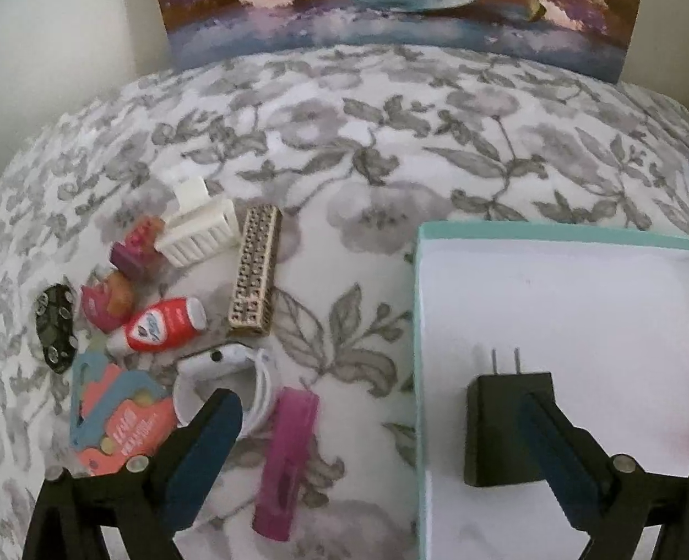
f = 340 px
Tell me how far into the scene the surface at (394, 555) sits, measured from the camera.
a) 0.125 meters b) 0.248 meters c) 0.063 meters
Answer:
a
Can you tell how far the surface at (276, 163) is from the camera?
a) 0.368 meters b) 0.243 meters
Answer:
b
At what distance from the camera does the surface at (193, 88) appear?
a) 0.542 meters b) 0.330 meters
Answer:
b
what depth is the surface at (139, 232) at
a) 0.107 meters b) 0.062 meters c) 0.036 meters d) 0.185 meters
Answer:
d
